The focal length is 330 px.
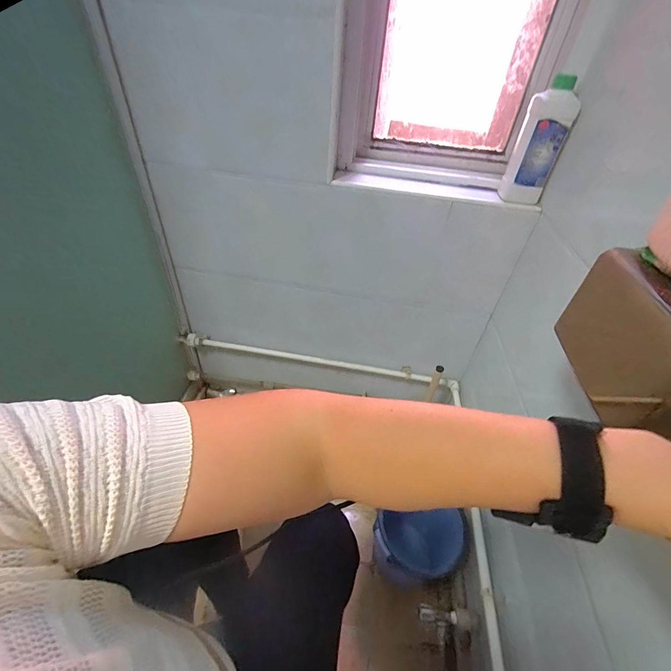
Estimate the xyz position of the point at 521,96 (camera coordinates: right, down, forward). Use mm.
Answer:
(376, -482, 676)

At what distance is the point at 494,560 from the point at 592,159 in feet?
2.762

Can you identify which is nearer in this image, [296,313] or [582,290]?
[582,290]

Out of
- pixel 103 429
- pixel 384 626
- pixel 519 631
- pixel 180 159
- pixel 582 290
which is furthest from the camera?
pixel 384 626

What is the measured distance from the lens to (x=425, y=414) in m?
0.226

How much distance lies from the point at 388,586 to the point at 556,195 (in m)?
1.081

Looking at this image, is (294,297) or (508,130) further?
(294,297)

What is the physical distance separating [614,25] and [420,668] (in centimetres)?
135.7

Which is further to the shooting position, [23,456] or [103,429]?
[103,429]

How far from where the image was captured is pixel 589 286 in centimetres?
37.6

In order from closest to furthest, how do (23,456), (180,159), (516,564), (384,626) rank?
(23,456) → (516,564) → (180,159) → (384,626)

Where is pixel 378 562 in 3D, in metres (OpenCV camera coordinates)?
(0.127, 0.670, 0.985)

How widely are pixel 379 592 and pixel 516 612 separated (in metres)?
0.418

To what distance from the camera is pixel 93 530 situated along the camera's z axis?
163 mm

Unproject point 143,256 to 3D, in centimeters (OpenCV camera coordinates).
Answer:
(-49.2, -20.2, 85.7)

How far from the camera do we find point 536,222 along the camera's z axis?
722mm

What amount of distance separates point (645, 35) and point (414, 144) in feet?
1.296

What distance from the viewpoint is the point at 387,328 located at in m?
1.057

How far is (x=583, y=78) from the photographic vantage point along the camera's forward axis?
0.570m

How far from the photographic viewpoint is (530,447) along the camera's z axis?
0.198 meters

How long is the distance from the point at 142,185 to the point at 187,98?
196mm

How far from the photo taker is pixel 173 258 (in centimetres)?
91.3

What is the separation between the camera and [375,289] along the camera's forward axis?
3.258 ft
